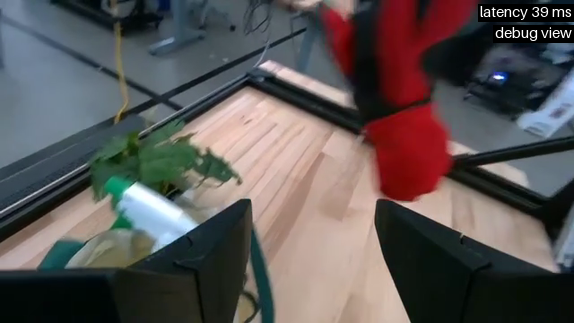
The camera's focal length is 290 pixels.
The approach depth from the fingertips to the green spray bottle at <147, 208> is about 0.093 m.
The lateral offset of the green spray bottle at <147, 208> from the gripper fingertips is 0.115 m to the left.
